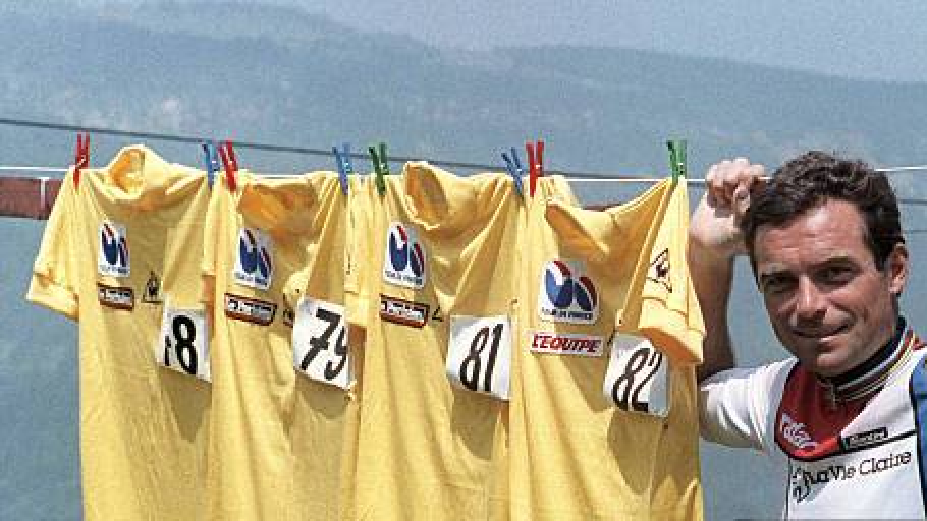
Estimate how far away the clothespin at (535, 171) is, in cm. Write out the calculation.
Edge pixels: (533, 140), (533, 195)
Physical size ~ 10.7 cm
Size in pixels = 195 - 140 = 55 px
Focal length ~ 3660 px
Distance from the camera = focal length * physical size / size in pixels = 3660 * 10.7 / 55 = 712.0 cm
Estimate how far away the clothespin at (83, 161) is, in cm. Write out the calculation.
Edge pixels: (84, 132), (79, 183)
Physical size ~ 12.2 cm
Size in pixels = sqrt((84 - 79)**2 + (183 - 132)**2) = 51 px
Distance from the camera = focal length * physical size / size in pixels = 3660 * 12.2 / 51 = 875.5 cm
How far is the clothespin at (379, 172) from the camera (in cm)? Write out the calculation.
Edge pixels: (373, 145), (384, 194)
Physical size ~ 10.4 cm
Size in pixels = sqrt((384 - 373)**2 + (194 - 145)**2) = 50 px
Distance from the camera = focal length * physical size / size in pixels = 3660 * 10.4 / 50 = 761.3 cm
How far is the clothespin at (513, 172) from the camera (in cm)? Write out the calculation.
Edge pixels: (505, 150), (523, 196)
Physical size ~ 9.7 cm
Size in pixels = sqrt((523 - 505)**2 + (196 - 150)**2) = 49 px
Distance from the camera = focal length * physical size / size in pixels = 3660 * 9.7 / 49 = 724.5 cm
